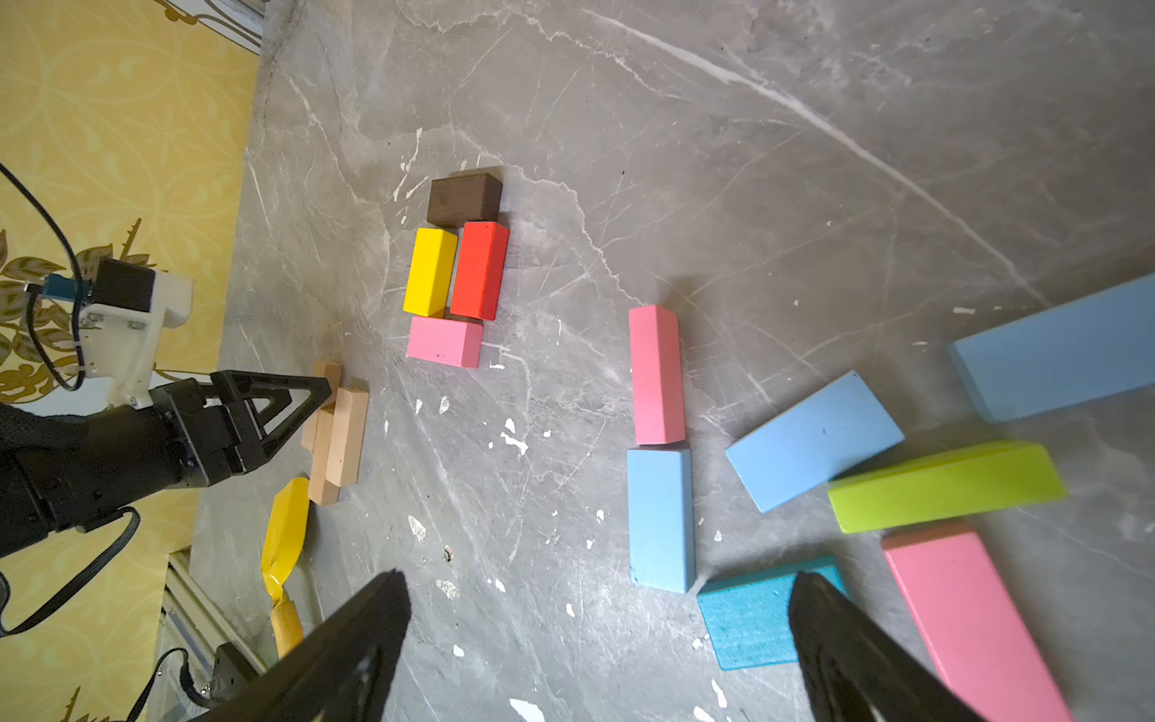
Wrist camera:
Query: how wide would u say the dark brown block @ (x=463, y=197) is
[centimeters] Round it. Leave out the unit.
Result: 3
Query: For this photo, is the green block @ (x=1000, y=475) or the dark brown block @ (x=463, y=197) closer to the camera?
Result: green block
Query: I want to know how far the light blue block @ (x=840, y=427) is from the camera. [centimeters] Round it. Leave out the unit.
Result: 16
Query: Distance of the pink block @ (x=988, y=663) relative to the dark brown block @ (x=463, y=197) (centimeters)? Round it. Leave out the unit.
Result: 33
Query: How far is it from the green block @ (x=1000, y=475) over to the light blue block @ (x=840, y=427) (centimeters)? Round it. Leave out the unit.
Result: 5
